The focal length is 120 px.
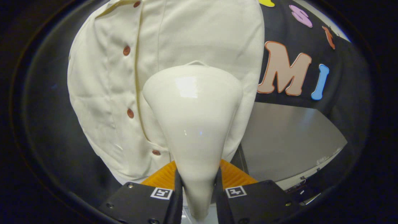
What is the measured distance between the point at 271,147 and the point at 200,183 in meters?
0.216

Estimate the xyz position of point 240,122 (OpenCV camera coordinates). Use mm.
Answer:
(60, 17, 162)

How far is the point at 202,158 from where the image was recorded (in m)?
0.099

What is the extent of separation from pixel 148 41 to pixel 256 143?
0.978 ft

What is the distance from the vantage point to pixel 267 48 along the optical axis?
37.6cm

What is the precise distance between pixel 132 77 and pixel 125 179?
12.30 inches

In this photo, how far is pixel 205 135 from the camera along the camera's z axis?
0.101 m

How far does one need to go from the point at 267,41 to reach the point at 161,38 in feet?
1.674

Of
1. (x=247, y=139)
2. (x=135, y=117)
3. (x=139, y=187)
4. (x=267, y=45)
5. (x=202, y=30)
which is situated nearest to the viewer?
(x=139, y=187)

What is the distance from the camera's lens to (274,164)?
0.590 ft

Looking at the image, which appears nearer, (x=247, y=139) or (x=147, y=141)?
(x=147, y=141)

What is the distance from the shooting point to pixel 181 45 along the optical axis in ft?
0.361

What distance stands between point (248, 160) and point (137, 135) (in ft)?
0.697

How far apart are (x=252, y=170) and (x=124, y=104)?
25.4 cm

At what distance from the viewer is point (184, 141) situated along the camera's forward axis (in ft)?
0.333

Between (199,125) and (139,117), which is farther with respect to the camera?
(139,117)

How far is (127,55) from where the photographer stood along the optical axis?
0.359 ft

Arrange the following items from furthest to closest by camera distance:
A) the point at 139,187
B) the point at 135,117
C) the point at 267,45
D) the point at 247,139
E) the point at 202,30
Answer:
the point at 267,45
the point at 247,139
the point at 135,117
the point at 202,30
the point at 139,187

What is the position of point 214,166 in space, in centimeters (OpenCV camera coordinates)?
(1.5, 6.2, 10.3)

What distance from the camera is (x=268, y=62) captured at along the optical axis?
1.363 feet

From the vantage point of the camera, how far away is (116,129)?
169mm

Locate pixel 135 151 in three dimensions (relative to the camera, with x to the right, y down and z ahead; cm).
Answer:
(-12.1, 8.6, 18.3)

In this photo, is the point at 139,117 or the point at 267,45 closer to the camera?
the point at 139,117
